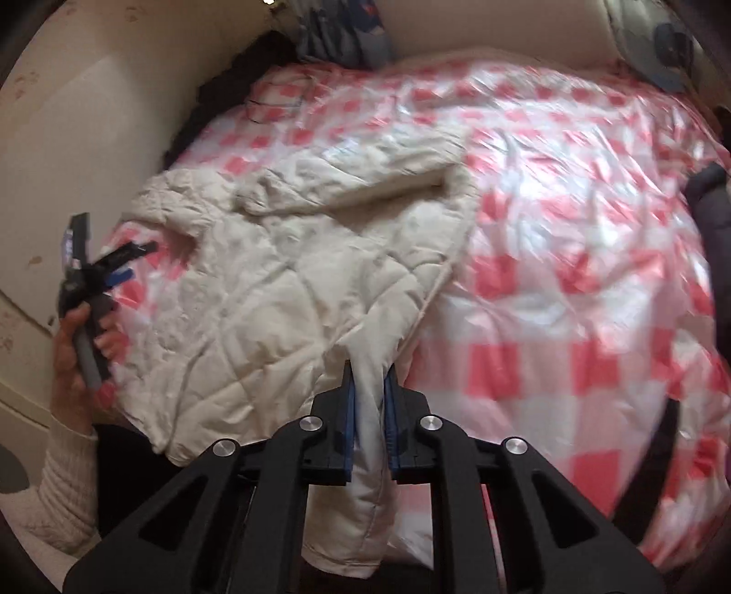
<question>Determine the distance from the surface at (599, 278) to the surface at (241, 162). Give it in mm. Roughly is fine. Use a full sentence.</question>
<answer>The real-world distance between the surface at (599, 278) and the surface at (241, 162) is approximately 799 mm.</answer>
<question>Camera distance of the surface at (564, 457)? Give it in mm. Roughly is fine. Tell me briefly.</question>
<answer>The scene depth at the surface at (564, 457) is 160 mm.</answer>
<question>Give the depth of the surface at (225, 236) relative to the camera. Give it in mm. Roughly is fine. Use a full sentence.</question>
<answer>The distance between the lens and the surface at (225, 236) is 437 mm.</answer>
